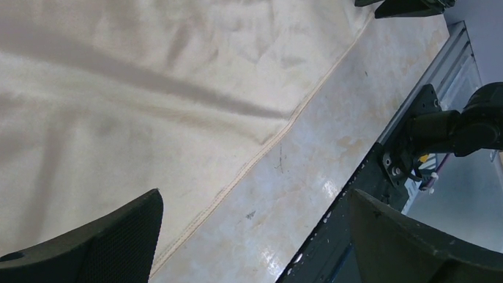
1. What is the current distance between the fingertips and the cloth @ (125,86) in cm? Just the number.
15.8
